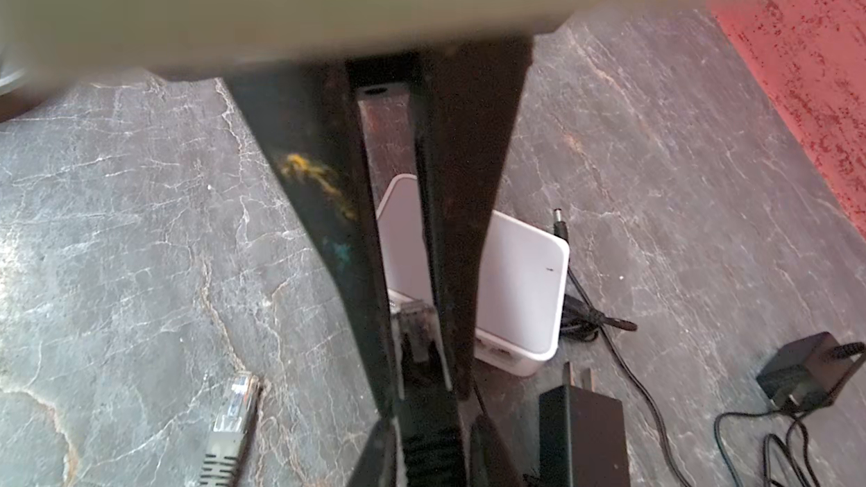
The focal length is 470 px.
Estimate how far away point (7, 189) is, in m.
0.202
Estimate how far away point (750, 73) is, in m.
0.592
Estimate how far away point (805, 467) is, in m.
0.291
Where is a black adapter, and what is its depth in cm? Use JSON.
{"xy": [583, 485], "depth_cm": 20.6}
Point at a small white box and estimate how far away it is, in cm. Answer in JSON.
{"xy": [524, 257], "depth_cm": 24.6}
